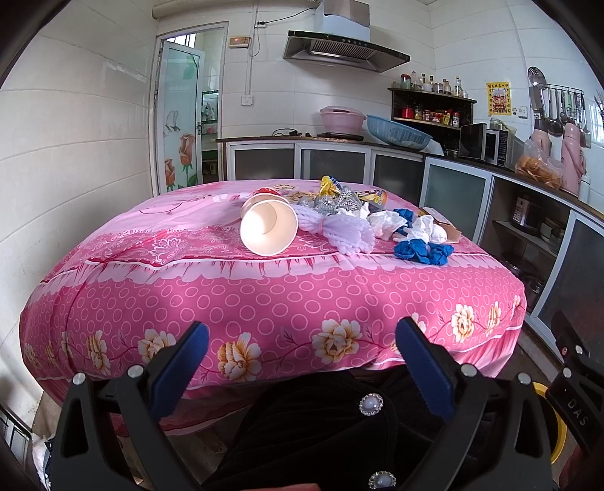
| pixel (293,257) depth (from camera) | 0.3 metres |
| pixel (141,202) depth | 1.6 metres |
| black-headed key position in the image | Not in this picture |
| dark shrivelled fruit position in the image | No dark shrivelled fruit in view |
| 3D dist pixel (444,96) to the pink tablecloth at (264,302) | 2.3 metres |
